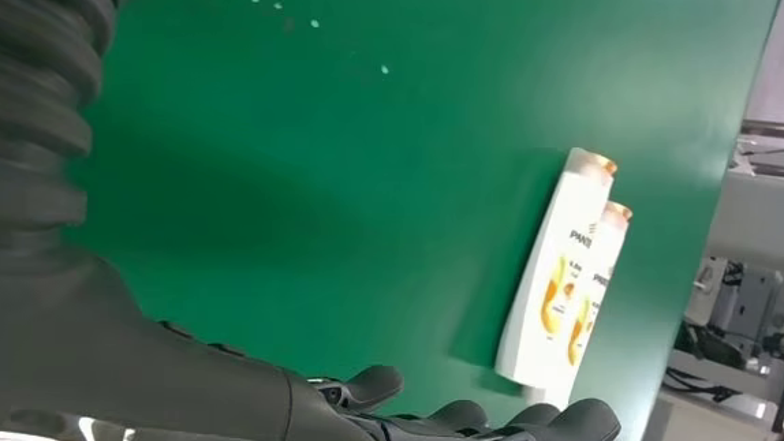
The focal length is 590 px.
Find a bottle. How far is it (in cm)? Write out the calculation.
Location: (530, 351)
Edges: (523, 384), (589, 152)
Size in pixels = √((589 - 523)² + (384 - 152)²) = 241 px
Physical size ≈ 19.1 cm
Depth = focal length · physical size / size in pixels = 590 · 19.1 / 241 = 46.8 cm
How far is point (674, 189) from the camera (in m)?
0.706
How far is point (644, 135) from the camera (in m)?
0.598
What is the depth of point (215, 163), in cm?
25.4
